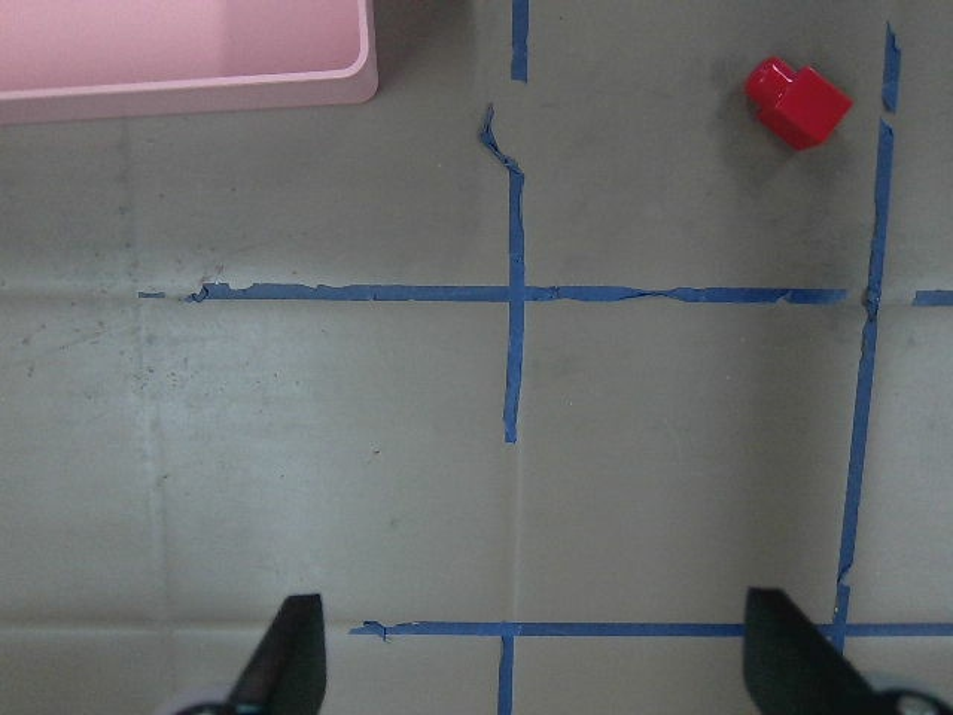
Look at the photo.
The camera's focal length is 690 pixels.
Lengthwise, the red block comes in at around 5.8 centimeters.
